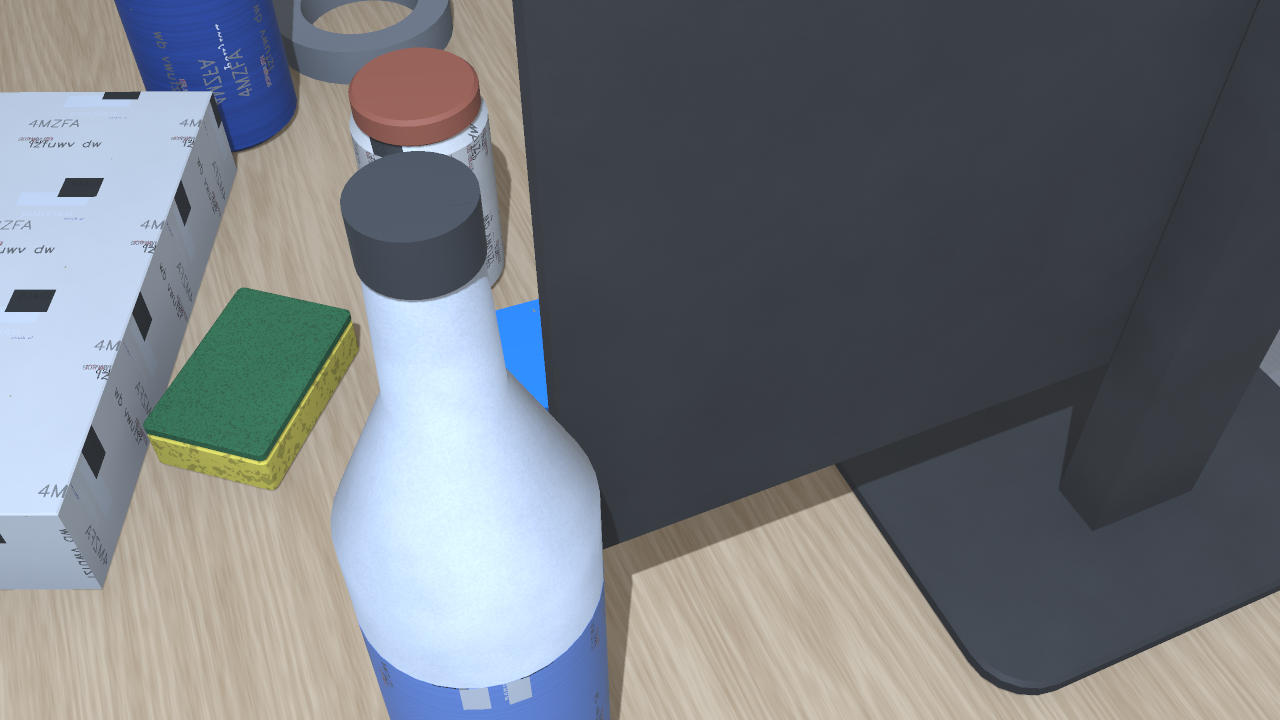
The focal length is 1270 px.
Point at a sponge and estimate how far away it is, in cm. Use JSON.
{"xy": [253, 388], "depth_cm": 59.5}
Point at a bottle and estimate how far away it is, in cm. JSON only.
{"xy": [461, 478], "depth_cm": 31.6}
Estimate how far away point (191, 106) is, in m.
0.69
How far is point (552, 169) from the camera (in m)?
0.32
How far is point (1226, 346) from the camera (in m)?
0.49
